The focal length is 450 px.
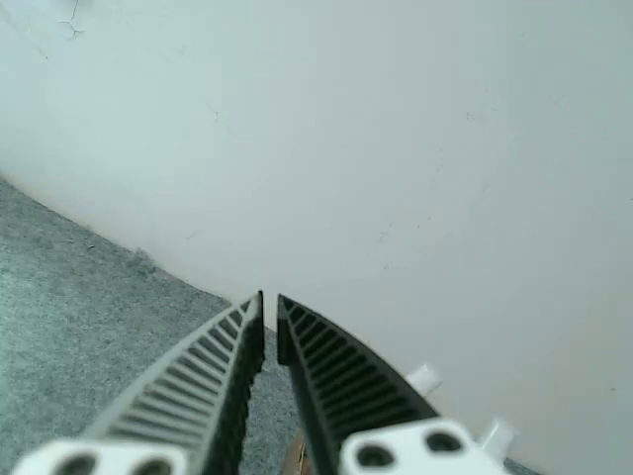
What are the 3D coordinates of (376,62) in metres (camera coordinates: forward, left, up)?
(0.397, -0.054, 0.160)

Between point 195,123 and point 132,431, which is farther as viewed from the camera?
point 195,123

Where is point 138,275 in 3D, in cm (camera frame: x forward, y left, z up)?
(45.7, 18.0, -3.3)

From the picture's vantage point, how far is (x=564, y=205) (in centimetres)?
39.5

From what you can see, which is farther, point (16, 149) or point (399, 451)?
point (16, 149)

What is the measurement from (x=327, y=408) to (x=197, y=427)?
25 millimetres

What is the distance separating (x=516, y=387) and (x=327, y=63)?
0.38 meters

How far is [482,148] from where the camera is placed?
0.40m

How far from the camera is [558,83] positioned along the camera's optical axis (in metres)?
0.36

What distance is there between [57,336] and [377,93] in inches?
13.31

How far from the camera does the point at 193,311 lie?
0.45 metres

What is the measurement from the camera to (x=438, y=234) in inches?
17.05

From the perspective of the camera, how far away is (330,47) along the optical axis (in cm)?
40.1

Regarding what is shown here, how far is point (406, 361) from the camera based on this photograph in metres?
0.50

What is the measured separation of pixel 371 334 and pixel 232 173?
23.3cm

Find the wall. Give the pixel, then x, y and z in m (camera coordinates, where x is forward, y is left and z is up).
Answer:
(396,148), at (0.417, -0.076, 0.088)

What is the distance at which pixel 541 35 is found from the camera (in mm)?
357

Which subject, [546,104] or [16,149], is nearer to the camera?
[546,104]
